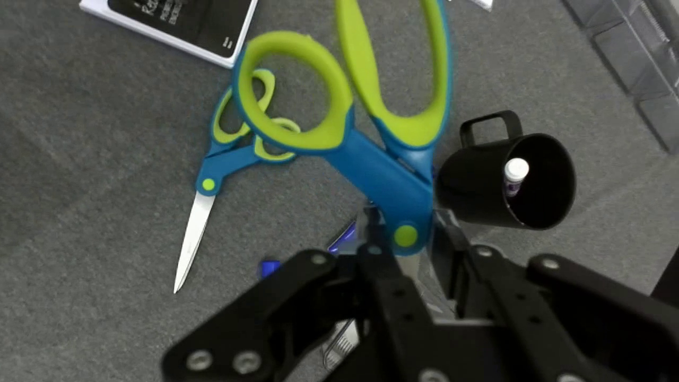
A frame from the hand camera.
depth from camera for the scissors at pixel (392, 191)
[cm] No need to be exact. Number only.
16
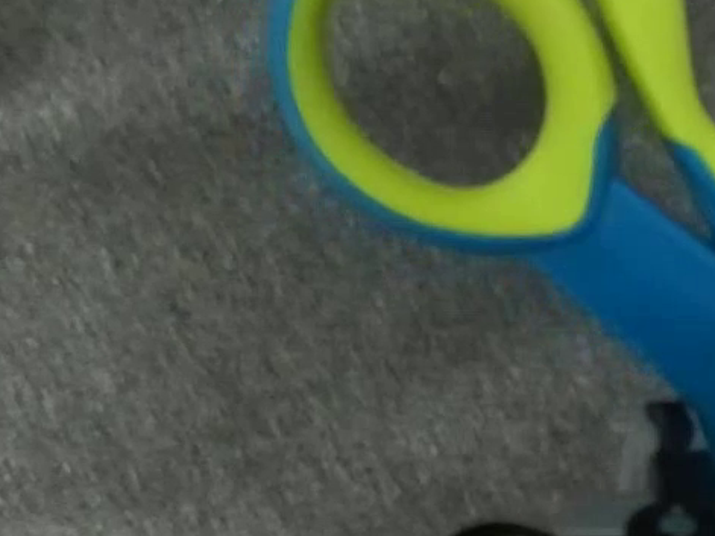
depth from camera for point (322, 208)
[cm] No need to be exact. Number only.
23
